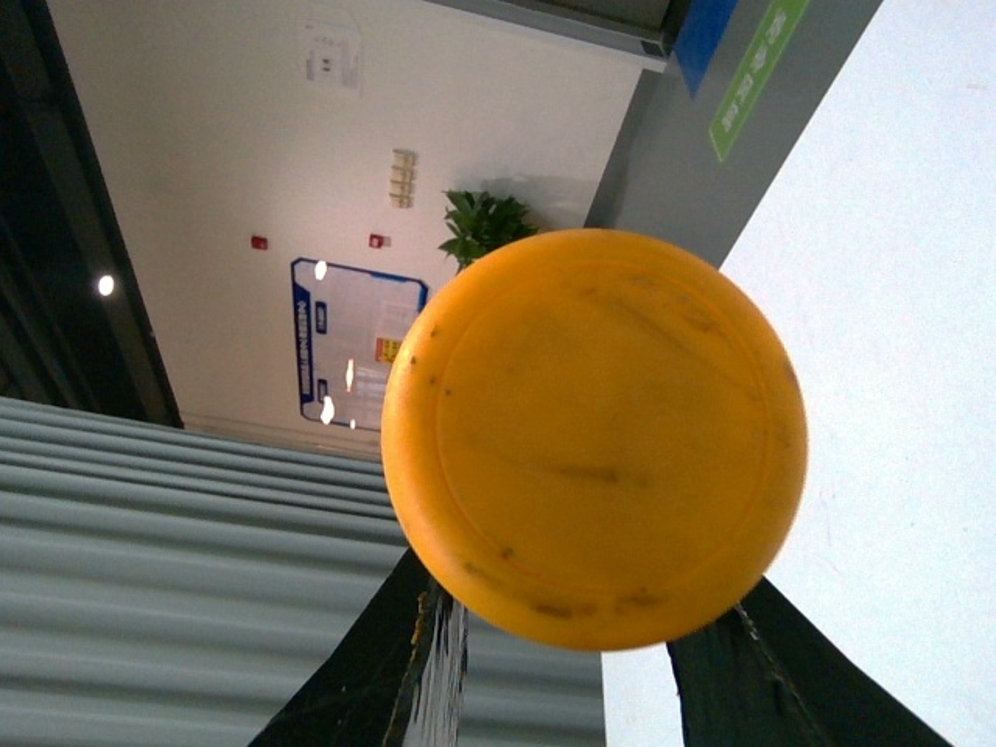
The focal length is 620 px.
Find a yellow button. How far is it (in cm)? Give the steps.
Position in the image: (593, 438)
Edges: (382, 440), (806, 440)
Span in pixels = 806 - 382 = 424 px
Physical span: about 4.6 cm
Distance = focal length * physical span / span in pixels = 620 * 4.6 / 424 = 6.7 cm
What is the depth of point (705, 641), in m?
0.077
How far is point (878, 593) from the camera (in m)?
0.330
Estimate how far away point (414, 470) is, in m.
0.064
